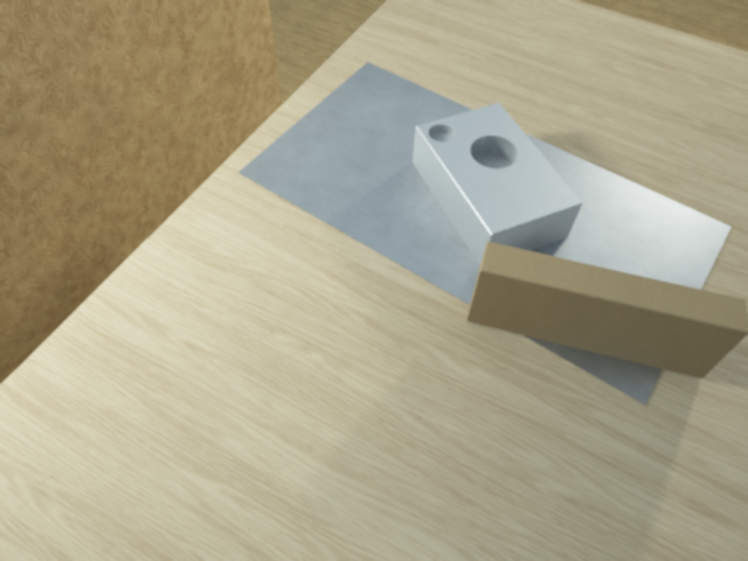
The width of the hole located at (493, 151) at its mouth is 4.0 cm.
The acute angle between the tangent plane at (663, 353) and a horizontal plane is 90 degrees.
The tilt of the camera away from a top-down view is 35 degrees.
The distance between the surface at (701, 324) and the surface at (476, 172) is 20.4 cm.
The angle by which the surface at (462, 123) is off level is 0 degrees.
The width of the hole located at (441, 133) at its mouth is 2.2 cm.
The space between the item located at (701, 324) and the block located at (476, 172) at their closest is 2.7 cm.
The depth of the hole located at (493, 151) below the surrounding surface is 2.0 cm.
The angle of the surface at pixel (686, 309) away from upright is 90 degrees.
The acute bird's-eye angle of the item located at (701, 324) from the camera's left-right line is 16 degrees.
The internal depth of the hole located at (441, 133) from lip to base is 0.9 cm.
